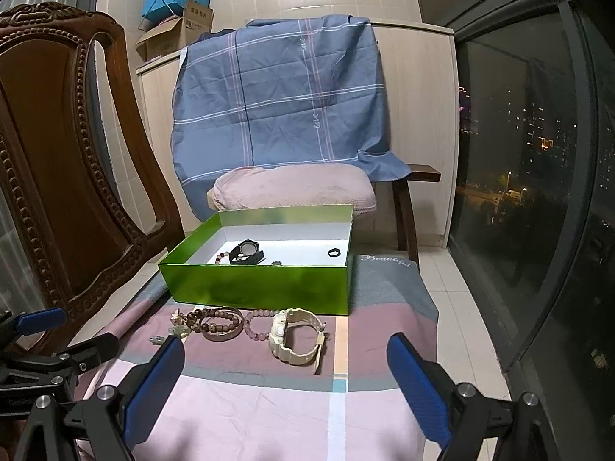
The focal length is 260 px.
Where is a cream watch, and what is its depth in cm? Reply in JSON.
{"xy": [288, 317], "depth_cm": 29.0}
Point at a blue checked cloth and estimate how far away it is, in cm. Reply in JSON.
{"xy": [269, 94], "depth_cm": 93.1}
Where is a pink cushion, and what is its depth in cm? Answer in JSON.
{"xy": [245, 187], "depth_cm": 60.7}
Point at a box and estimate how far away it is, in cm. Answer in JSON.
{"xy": [297, 237], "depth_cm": 50.1}
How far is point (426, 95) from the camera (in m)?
0.82
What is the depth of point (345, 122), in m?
0.94
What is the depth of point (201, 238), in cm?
46.7
